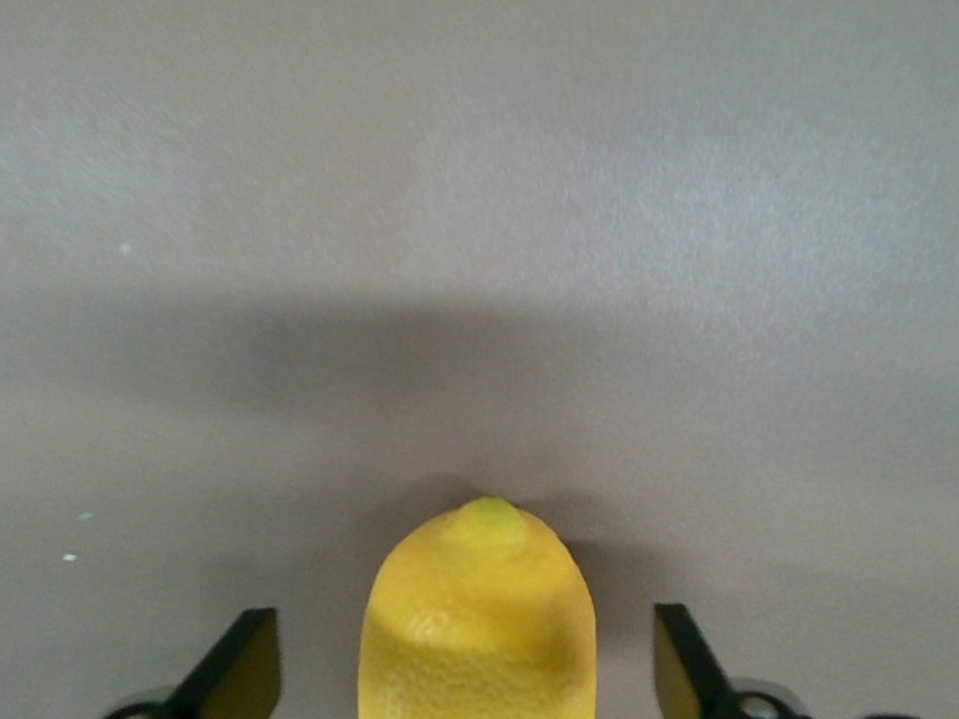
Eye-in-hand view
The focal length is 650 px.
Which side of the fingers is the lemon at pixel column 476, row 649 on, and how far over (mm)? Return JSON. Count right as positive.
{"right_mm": 4}

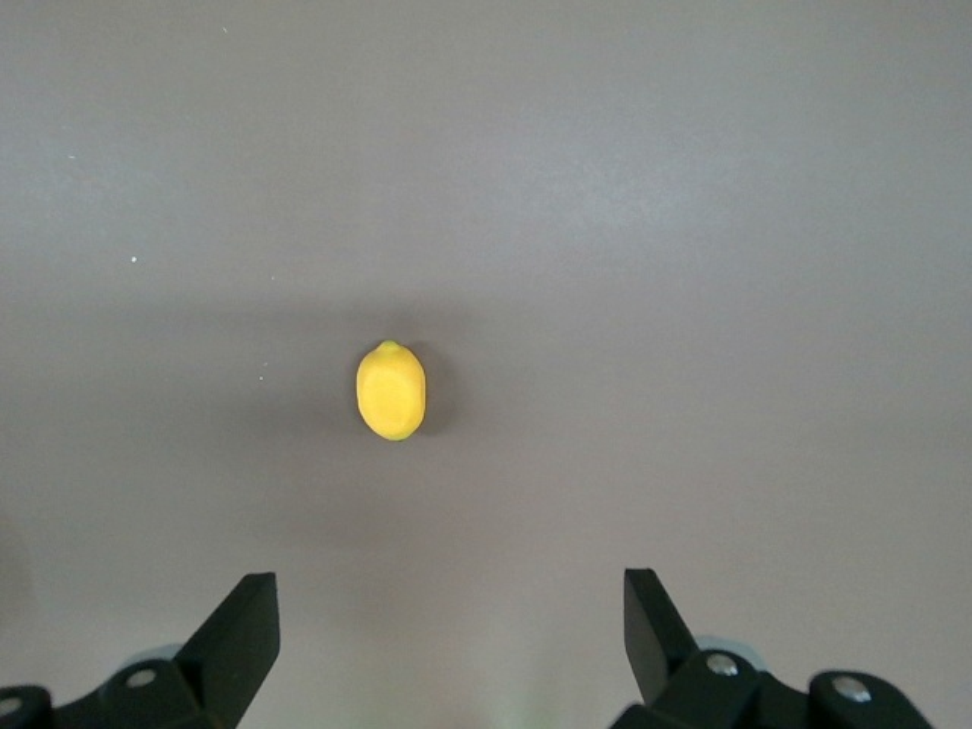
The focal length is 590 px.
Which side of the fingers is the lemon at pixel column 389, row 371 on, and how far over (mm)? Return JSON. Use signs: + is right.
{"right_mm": -72}

